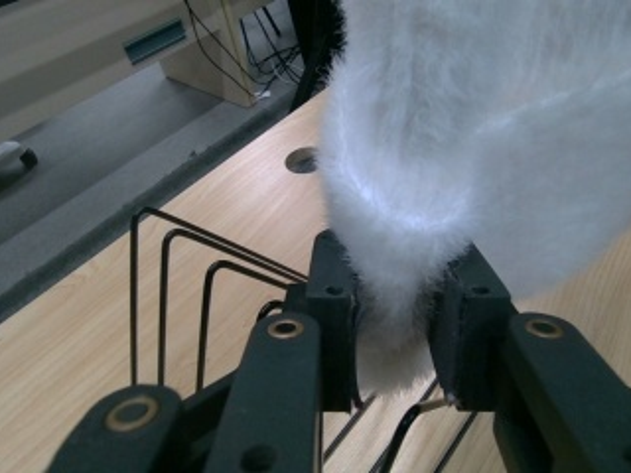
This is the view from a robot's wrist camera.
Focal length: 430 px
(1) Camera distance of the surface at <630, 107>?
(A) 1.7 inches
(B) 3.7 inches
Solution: B
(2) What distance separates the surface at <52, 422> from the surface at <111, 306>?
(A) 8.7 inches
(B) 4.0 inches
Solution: B
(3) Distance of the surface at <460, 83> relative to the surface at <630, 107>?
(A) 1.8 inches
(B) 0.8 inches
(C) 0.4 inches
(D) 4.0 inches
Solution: A
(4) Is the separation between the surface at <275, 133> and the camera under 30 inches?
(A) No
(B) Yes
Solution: B
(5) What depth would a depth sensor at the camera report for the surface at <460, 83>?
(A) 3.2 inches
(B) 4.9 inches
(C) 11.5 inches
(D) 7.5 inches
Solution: A
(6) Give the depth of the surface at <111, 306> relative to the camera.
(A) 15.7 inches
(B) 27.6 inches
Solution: A
